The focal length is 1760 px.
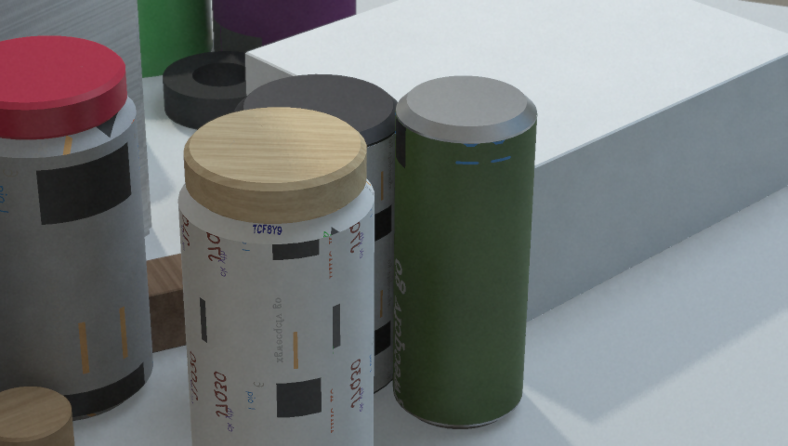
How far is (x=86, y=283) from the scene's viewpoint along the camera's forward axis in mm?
673

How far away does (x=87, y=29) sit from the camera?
2.503 feet

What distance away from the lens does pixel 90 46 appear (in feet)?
2.236

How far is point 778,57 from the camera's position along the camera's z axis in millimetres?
840

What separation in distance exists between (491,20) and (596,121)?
4.79 inches

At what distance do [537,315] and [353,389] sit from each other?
0.179 m

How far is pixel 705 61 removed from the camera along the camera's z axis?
834 millimetres

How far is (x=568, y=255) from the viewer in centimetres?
77.7

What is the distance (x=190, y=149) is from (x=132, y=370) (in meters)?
0.150

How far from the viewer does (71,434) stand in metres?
0.675

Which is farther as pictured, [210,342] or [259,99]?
[259,99]

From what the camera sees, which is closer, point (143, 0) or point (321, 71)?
point (321, 71)

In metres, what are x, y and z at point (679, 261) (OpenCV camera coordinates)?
(0.133, 0.018, 0.823)

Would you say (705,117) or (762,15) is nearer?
(705,117)

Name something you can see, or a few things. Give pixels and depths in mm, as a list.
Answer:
- can (462, 249): 659 mm

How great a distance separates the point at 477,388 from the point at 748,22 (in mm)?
287

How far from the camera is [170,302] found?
74.2 cm

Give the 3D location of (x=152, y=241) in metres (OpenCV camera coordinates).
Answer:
(-0.114, 0.009, 0.835)
